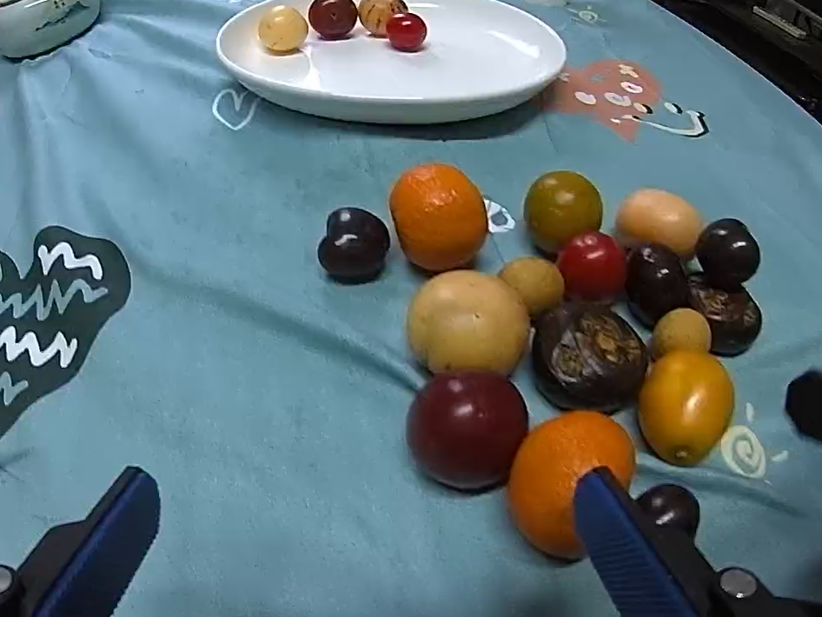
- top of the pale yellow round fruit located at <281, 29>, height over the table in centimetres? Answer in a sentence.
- Its top is 3 cm up.
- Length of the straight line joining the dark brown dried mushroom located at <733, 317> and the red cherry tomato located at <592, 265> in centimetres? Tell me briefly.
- ~7 cm
